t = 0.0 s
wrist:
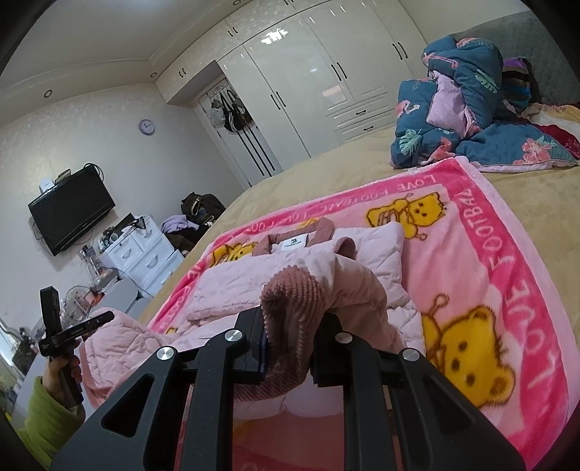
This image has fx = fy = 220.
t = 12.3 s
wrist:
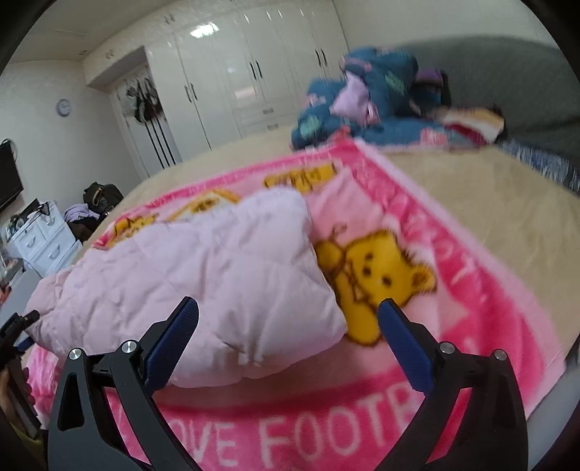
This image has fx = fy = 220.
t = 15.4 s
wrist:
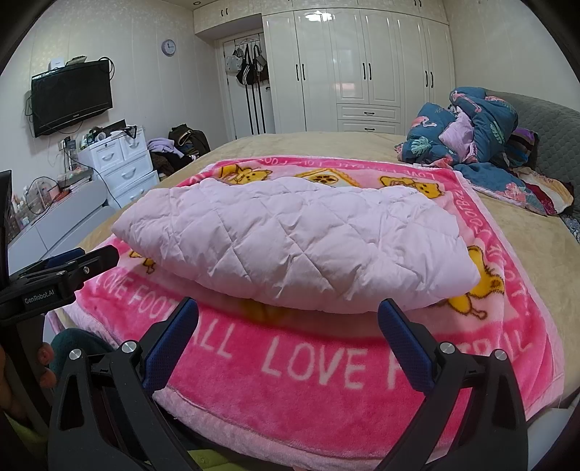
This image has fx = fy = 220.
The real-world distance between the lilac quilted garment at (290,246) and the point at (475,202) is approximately 2 feet.
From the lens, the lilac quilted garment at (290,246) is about 1 foot away.
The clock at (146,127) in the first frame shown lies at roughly 7 feet from the camera.
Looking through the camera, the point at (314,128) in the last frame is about 8 feet away.
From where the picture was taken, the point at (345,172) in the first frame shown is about 3 feet away.
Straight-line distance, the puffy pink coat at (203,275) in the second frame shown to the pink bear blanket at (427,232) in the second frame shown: 1 foot.
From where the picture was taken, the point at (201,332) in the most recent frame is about 1 foot away.
